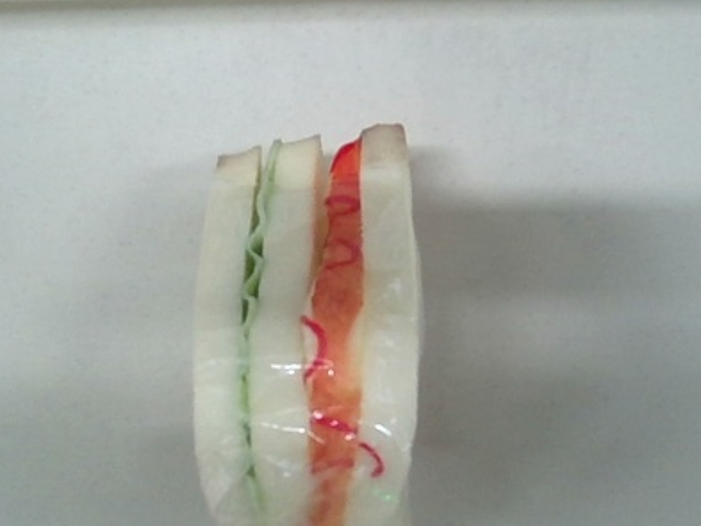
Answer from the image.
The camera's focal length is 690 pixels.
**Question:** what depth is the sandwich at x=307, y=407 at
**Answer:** 128 millimeters

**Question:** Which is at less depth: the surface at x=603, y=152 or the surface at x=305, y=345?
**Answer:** The surface at x=305, y=345

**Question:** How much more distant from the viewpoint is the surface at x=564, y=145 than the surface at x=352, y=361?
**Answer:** 79 millimeters

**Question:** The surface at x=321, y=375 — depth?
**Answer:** 131 millimeters

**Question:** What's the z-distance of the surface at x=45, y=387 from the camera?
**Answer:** 234 millimeters

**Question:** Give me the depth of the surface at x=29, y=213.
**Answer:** 221 millimeters

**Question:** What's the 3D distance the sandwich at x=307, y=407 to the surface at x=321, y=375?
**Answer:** 7 millimeters

